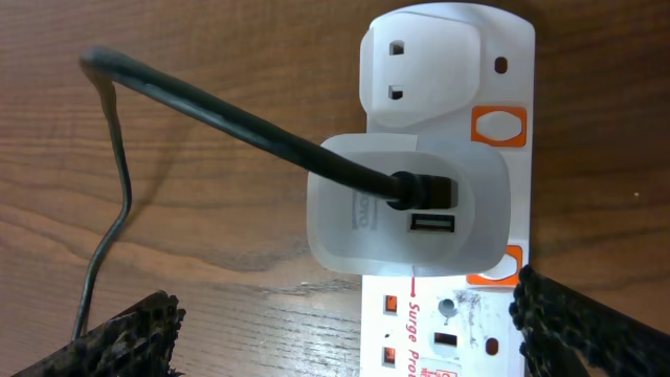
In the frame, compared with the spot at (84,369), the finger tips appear higher.
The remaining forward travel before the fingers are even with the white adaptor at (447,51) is 7.0 centimeters.
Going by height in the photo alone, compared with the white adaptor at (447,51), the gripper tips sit lower.
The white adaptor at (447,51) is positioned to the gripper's right.
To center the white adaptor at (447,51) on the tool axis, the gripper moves 4.5 centimeters right and 6.4 centimeters up.
